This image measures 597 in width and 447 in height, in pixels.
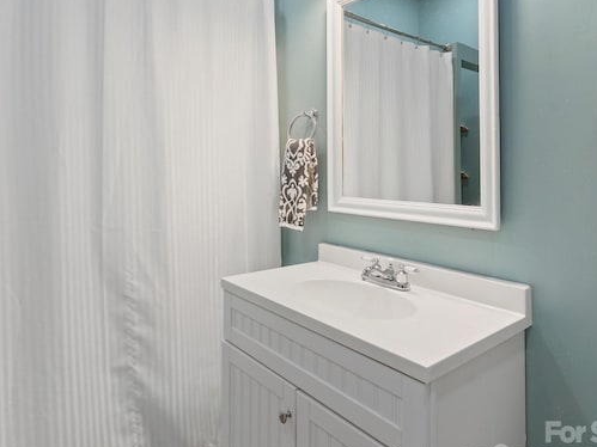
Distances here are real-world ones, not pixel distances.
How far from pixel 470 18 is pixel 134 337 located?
1.52 metres

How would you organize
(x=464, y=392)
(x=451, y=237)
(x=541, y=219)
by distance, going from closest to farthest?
(x=464, y=392)
(x=541, y=219)
(x=451, y=237)

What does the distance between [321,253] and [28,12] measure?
130 cm

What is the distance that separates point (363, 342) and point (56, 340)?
104 centimetres

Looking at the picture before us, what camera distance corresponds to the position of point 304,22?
1752mm

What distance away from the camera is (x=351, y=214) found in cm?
161

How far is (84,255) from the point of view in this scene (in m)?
1.43

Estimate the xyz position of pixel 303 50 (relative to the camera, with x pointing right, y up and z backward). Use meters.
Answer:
(0.02, 0.74, -1.78)

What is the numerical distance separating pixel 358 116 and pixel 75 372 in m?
1.34

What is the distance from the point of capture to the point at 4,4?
1.21 meters

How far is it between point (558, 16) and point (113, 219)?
4.77ft

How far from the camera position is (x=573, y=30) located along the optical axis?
3.33 ft

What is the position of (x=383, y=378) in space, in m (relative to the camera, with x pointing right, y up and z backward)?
(0.18, -0.33, -0.92)

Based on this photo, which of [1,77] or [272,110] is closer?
[1,77]

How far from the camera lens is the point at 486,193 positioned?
3.88ft

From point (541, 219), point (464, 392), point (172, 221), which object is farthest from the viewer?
point (172, 221)

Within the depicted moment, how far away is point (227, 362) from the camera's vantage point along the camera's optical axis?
1429 millimetres

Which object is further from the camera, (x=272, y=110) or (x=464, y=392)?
(x=272, y=110)

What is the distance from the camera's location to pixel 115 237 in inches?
58.6

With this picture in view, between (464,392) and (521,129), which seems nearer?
(464,392)

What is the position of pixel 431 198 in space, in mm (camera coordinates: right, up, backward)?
(418, 79, -1346)

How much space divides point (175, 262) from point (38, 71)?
31.3 inches

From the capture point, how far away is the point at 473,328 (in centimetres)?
103
